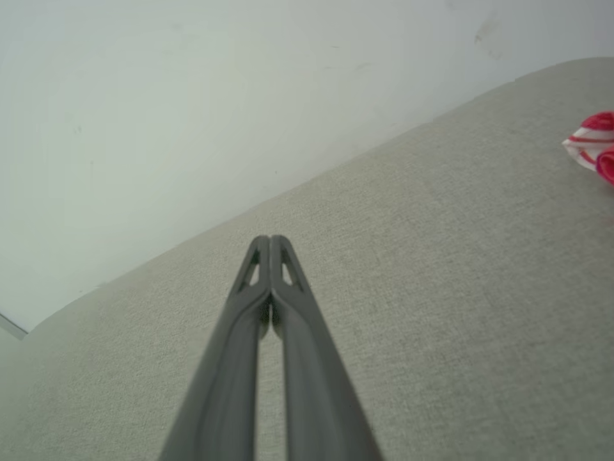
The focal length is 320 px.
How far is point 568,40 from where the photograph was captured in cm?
56.2

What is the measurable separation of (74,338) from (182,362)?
0.272 metres

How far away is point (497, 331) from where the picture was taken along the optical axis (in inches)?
7.33

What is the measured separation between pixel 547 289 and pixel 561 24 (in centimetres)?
59.2

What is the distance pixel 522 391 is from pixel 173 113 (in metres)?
0.633

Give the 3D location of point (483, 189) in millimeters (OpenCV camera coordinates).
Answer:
(143, -33, 273)

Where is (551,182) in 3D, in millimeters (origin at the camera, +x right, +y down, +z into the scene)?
(179, -36, 250)

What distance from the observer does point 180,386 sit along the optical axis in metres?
0.252

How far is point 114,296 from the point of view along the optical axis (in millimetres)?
471

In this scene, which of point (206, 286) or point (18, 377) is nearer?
point (206, 286)

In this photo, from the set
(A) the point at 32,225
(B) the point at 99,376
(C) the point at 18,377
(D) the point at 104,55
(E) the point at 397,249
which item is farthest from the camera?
(A) the point at 32,225

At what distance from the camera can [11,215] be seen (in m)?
0.681

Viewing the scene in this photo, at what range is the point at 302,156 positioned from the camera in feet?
2.123

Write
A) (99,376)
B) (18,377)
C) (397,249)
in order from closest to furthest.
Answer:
1. (397,249)
2. (99,376)
3. (18,377)

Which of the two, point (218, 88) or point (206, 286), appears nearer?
point (206, 286)

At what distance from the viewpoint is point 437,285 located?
222 mm

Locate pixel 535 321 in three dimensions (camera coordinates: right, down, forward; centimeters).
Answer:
(12.3, 4.9, 18.2)

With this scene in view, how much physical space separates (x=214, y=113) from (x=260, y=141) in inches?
4.07

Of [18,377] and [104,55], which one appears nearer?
[18,377]

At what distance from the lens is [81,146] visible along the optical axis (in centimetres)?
60.2

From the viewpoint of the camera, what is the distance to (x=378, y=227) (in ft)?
0.963

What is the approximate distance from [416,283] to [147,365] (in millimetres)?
260

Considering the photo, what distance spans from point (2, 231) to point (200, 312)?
783 mm
